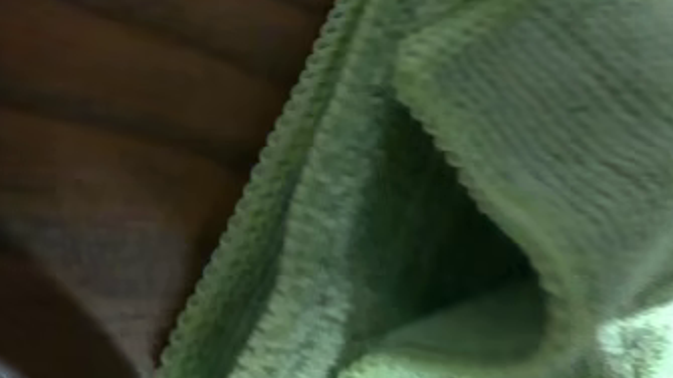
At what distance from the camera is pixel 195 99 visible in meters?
0.100

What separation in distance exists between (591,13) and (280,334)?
0.202 ft

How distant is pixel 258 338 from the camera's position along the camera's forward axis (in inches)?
3.52

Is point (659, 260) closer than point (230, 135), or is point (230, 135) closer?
point (659, 260)

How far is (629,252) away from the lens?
0.075m

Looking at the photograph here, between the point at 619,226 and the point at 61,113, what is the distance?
73mm

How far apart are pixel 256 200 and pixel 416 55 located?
1.26 inches

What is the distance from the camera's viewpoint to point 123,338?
0.335ft

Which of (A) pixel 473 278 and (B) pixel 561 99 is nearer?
(B) pixel 561 99

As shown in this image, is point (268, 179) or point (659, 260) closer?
point (659, 260)

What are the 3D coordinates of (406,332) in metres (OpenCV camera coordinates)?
(0.011, 0.022, 0.096)

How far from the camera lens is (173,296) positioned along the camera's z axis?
104 mm

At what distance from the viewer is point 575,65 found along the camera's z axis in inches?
3.40

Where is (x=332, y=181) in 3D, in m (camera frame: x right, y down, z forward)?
(0.000, -0.001, 0.096)

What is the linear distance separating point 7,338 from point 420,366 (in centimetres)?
5.6

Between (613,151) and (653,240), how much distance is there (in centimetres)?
1.3

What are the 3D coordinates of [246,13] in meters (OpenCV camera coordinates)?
(-0.012, -0.025, 0.101)

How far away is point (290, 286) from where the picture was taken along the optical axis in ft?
0.300

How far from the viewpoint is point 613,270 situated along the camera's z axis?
0.074m

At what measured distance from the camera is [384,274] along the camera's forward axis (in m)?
0.100
